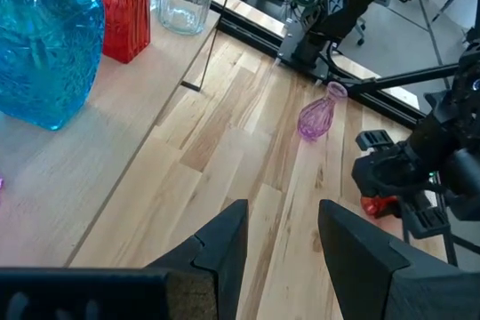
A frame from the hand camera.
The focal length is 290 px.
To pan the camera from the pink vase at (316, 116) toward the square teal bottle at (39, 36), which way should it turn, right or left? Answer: left
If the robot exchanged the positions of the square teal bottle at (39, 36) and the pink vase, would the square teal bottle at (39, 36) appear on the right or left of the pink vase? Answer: right
